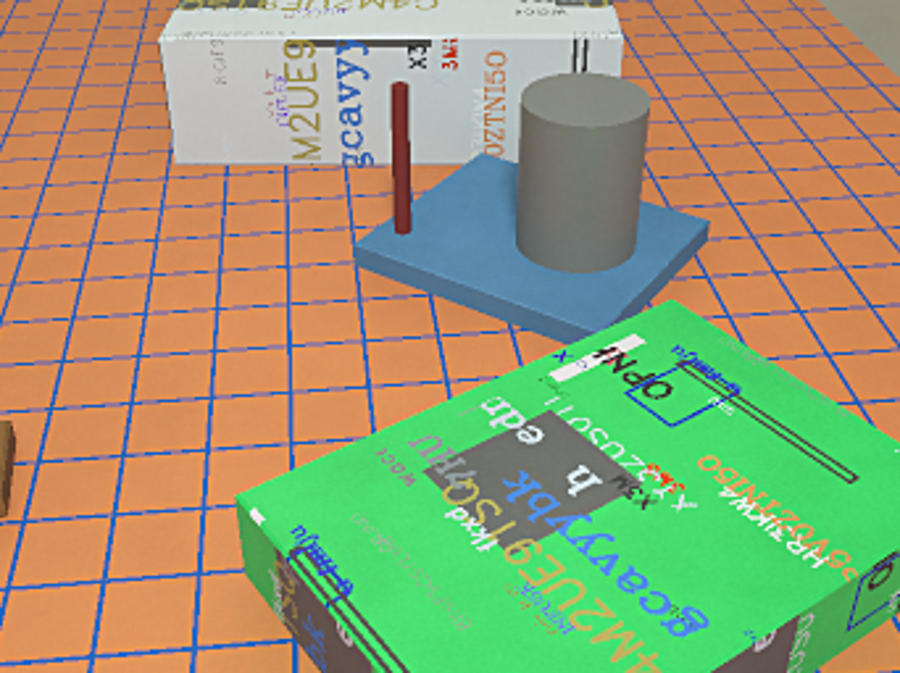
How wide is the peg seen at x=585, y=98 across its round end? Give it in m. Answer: 0.037
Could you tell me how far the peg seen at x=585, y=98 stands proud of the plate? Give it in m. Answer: 0.048
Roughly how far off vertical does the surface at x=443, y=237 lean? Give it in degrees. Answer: 90
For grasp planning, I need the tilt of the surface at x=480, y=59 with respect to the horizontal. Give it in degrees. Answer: 90
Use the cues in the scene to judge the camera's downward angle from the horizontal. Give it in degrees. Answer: 36
